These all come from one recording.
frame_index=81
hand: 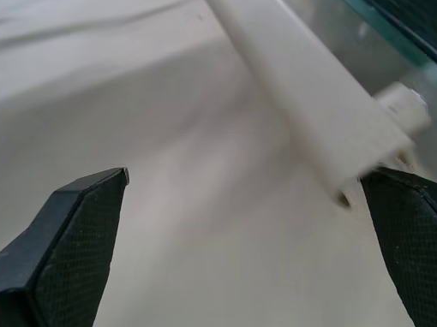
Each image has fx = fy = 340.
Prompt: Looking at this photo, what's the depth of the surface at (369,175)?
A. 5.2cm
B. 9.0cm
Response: B. 9.0cm

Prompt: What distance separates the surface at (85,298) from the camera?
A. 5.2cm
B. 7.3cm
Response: B. 7.3cm

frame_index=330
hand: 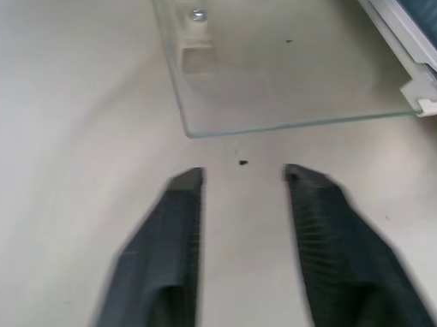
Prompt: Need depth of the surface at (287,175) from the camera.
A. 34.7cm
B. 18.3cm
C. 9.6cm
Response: C. 9.6cm

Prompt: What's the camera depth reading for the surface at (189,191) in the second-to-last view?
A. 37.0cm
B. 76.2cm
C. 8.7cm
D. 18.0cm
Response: D. 18.0cm

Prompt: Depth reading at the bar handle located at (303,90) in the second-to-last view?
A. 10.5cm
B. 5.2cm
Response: A. 10.5cm

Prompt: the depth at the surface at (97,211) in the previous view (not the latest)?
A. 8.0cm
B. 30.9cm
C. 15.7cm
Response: A. 8.0cm

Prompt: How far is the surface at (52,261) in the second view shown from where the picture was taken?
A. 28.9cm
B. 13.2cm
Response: B. 13.2cm

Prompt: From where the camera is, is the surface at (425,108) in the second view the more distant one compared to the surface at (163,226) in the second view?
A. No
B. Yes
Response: B. Yes

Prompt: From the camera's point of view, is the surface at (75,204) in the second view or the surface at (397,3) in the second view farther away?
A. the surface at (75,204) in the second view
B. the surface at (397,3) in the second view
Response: B. the surface at (397,3) in the second view

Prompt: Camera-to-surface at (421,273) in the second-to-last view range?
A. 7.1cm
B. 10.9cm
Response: A. 7.1cm

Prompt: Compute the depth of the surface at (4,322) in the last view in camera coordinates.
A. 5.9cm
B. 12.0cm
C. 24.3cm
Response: B. 12.0cm

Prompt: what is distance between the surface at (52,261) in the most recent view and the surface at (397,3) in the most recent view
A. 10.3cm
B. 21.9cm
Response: B. 21.9cm

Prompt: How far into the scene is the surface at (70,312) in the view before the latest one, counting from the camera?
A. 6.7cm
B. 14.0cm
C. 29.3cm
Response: A. 6.7cm

